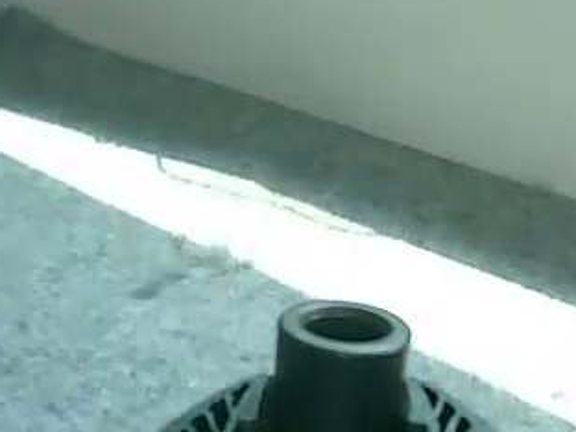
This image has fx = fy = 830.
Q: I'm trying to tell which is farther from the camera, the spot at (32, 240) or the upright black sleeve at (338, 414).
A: spot at (32, 240)
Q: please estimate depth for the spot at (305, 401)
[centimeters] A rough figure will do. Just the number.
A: 11
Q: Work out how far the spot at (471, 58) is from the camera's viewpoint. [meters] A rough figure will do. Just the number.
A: 0.50
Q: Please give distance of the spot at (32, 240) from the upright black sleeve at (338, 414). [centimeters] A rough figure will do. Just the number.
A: 35
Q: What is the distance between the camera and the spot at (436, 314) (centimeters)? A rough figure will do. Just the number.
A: 38
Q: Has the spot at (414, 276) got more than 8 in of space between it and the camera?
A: yes
